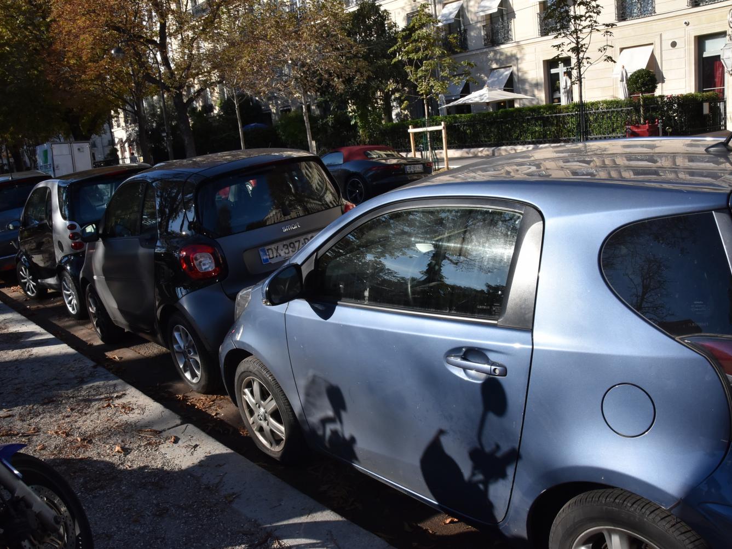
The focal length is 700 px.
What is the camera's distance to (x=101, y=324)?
7191 millimetres

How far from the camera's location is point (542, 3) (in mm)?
30881

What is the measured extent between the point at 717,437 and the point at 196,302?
392 centimetres

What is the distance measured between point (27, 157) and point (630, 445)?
49268mm

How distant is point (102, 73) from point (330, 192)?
63.8 ft

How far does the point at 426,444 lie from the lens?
293 centimetres

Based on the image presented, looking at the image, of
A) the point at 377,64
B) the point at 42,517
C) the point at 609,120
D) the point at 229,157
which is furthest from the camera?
the point at 377,64

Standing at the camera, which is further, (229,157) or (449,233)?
(229,157)

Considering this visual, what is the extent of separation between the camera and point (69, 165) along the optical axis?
89.2ft

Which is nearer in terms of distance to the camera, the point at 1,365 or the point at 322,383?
the point at 322,383

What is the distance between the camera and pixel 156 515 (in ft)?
11.9

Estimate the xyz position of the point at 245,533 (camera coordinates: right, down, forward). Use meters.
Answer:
(-0.58, 1.25, 3.37)

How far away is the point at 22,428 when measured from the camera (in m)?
4.91

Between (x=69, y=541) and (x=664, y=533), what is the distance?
239cm

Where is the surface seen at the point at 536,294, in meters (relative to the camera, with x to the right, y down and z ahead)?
(0.61, 0.07, 2.49)

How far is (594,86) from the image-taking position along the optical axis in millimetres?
30004

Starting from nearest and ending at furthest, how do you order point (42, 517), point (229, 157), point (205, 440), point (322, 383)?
point (42, 517) → point (322, 383) → point (205, 440) → point (229, 157)

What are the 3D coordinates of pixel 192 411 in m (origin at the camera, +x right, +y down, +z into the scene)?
(-1.32, 1.05, 5.30)

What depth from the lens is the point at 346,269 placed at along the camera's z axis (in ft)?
11.4

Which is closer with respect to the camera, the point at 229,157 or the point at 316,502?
the point at 316,502

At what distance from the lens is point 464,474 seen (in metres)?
2.78

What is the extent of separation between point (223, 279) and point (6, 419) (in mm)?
1882

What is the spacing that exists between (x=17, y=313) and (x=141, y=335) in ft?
9.93
